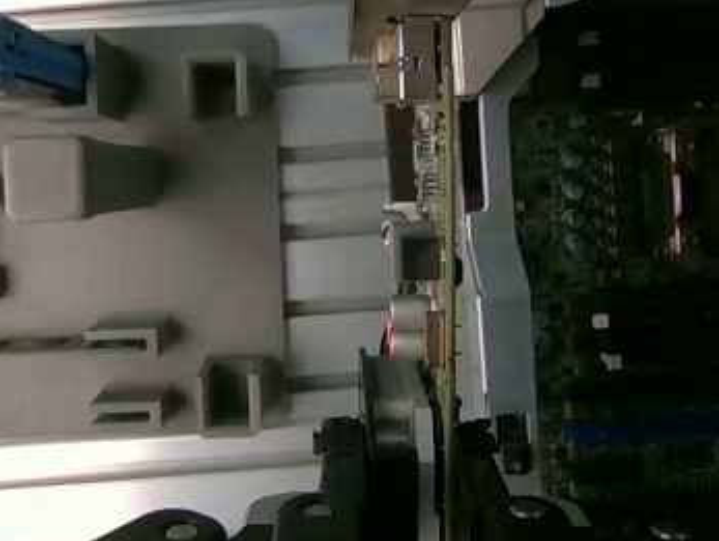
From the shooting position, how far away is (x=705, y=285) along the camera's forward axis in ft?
1.340

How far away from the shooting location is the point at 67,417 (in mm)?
427

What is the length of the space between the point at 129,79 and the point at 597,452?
303 millimetres

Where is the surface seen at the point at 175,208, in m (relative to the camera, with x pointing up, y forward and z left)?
(0.032, 0.416, 0.094)

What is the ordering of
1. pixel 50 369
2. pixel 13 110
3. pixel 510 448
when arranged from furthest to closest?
pixel 50 369 > pixel 13 110 > pixel 510 448

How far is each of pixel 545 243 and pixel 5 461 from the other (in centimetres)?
30.3

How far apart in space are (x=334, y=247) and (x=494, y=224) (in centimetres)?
16.4

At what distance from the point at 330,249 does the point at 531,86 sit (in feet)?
0.429

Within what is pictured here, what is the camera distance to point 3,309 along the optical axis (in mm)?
420

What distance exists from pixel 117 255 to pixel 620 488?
283mm

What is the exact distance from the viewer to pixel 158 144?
1.350ft

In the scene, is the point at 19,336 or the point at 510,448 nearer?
the point at 510,448

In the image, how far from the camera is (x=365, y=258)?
42.4cm

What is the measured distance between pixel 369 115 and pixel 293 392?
0.491ft

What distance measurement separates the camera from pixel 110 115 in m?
0.389

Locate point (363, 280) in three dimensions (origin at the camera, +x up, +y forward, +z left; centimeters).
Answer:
(-0.5, 42.6, -0.2)

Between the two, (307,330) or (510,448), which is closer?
(510,448)

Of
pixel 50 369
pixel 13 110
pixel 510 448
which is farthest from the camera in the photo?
pixel 50 369

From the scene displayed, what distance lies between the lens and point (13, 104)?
0.352m

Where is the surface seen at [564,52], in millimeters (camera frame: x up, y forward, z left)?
(107, 393, -101)

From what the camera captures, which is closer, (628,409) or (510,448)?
(510,448)

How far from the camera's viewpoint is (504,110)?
0.266m

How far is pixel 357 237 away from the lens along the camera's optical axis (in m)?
0.423
